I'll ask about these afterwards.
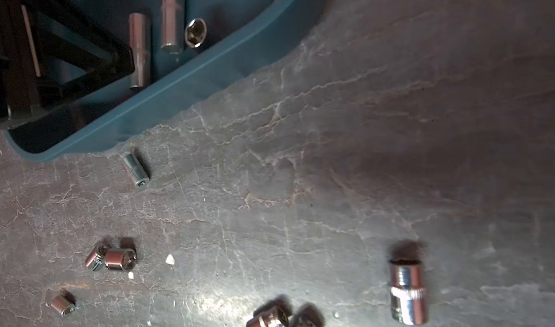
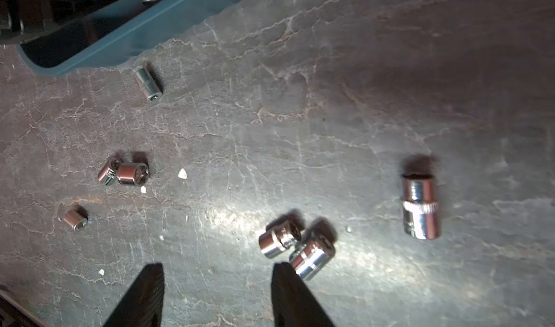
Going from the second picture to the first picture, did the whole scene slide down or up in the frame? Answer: down
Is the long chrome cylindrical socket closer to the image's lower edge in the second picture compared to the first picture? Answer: no
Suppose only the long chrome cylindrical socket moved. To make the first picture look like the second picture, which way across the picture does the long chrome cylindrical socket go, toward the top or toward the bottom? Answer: toward the top
